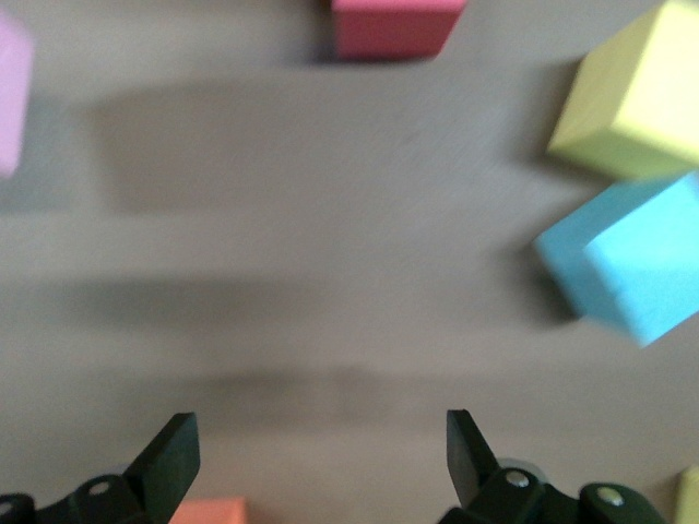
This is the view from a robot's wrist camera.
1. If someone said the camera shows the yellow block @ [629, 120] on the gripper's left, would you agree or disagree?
disagree
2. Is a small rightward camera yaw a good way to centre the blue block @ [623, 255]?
yes
